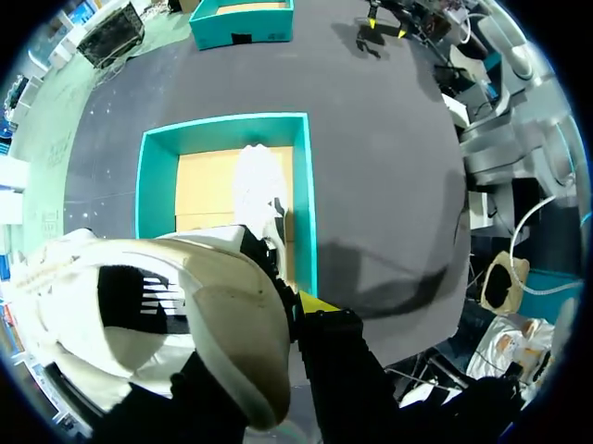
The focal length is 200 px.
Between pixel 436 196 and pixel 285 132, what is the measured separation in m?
0.47

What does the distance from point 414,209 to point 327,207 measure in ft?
0.83

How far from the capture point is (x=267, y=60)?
1.386ft

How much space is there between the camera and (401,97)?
1.504 ft

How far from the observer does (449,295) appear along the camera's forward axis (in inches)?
18.10

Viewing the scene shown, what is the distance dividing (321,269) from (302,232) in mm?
136

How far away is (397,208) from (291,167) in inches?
11.25

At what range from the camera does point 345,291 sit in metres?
0.43

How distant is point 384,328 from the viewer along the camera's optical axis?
43.8 centimetres

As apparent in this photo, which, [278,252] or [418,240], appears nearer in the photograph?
[278,252]

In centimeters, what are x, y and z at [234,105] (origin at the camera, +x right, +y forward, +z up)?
(-13.5, 41.3, 28.6)

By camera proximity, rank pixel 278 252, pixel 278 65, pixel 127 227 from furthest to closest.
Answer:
pixel 278 65, pixel 127 227, pixel 278 252

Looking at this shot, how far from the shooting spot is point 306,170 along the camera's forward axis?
0.955 ft

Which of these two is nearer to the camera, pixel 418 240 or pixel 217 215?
pixel 217 215

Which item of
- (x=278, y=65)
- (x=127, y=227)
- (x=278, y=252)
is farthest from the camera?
(x=278, y=65)

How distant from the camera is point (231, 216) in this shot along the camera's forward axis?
406 mm

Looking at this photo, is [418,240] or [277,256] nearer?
[277,256]

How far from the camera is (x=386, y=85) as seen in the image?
0.46m

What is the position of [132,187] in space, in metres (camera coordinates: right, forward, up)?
(-0.409, 0.383, 0.088)

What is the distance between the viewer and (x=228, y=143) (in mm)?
376

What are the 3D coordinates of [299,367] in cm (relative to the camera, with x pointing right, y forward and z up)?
(2.7, 41.7, -39.2)

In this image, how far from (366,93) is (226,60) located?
1.386 ft

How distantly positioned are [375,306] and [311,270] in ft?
0.94
